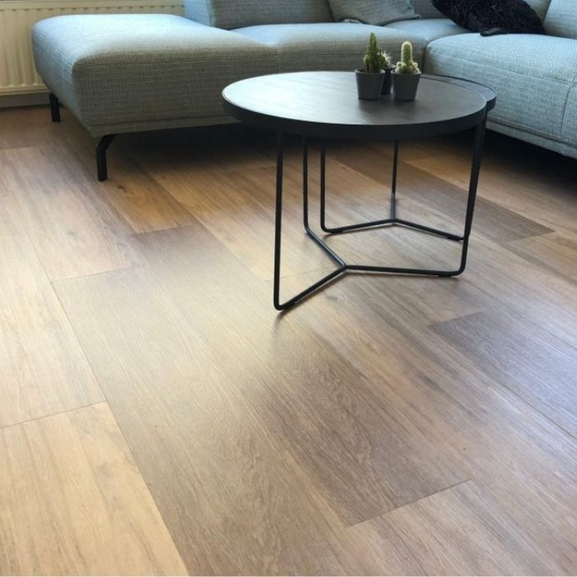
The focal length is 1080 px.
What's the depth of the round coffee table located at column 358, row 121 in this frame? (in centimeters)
Seen from the camera, the round coffee table located at column 358, row 121 lies at a depth of 262.0 cm.

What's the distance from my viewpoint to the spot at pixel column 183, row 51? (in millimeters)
The z-distance from the camera to the spot at pixel column 183, row 51 is 3732 mm.

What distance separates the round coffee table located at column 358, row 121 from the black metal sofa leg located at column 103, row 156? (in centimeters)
A straight line from the round coffee table located at column 358, row 121 to the black metal sofa leg located at column 103, row 156 would be 138.7 cm long.

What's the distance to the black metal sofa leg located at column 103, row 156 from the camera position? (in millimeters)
The camera sees the black metal sofa leg located at column 103, row 156 at a depth of 3744 mm.

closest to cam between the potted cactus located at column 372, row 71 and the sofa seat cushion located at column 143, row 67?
Of the potted cactus located at column 372, row 71 and the sofa seat cushion located at column 143, row 67, the one in front from the camera's view is the potted cactus.

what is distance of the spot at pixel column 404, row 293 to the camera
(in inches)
The spot at pixel column 404, row 293 appears at a camera distance of 117.1 in.

